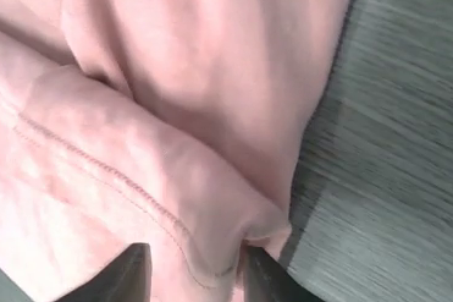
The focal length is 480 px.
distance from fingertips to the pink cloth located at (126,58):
3 in
